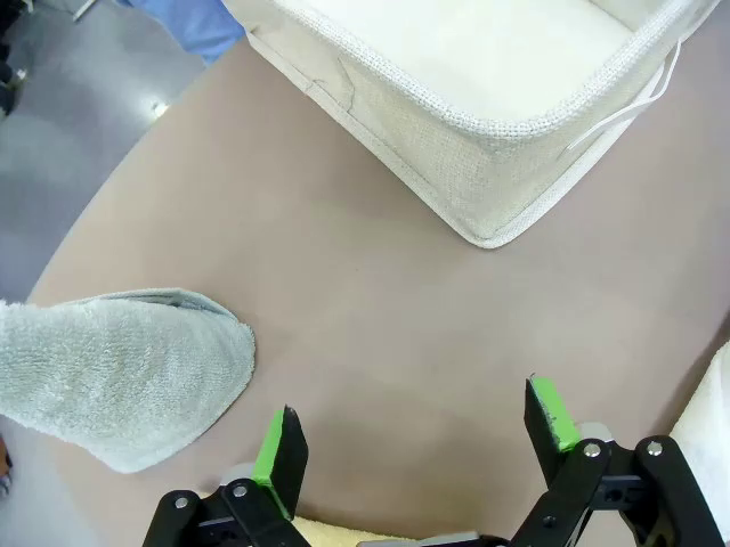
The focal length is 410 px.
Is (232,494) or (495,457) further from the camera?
(495,457)

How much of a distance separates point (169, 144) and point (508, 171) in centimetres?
28.5

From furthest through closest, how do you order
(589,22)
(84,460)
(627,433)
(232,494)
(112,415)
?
(84,460)
(589,22)
(627,433)
(112,415)
(232,494)

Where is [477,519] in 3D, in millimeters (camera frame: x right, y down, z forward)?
(72, 151, 223)

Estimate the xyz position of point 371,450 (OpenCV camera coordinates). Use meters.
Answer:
(0.005, 0.108, 0.244)

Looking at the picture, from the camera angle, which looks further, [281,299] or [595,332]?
[281,299]

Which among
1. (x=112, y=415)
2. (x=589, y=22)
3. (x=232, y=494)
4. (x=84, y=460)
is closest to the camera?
(x=232, y=494)

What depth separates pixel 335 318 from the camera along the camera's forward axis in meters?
0.26

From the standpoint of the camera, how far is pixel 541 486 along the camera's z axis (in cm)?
21.7

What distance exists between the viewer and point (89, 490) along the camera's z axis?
0.30m

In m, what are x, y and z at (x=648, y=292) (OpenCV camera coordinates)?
(0.177, 0.008, 0.214)

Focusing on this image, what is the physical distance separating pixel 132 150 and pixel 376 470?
0.33 metres

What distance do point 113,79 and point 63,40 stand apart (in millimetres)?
944

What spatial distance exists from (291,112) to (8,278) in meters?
2.28

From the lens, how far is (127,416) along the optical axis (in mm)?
184

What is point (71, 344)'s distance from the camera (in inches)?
5.46

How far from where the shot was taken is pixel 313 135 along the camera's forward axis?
10.86 inches

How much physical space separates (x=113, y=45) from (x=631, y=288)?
2381mm

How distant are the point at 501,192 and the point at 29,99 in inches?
116.23

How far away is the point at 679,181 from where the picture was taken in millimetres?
214

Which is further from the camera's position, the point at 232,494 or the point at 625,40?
the point at 625,40

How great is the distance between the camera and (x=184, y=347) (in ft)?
0.69

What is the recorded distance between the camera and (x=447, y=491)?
0.23 metres
